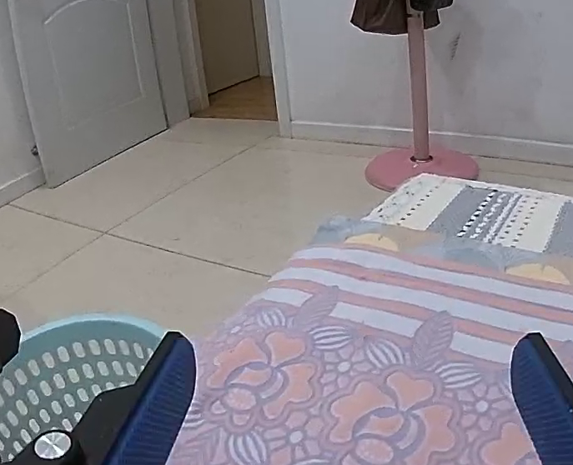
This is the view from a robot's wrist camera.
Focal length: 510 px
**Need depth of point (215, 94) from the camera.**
3.18 m.

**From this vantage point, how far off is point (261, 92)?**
3.04 m.

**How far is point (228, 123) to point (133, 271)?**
1.36 m.

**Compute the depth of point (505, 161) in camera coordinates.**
1.64 m.

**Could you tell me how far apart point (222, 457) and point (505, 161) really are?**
1.61 m.

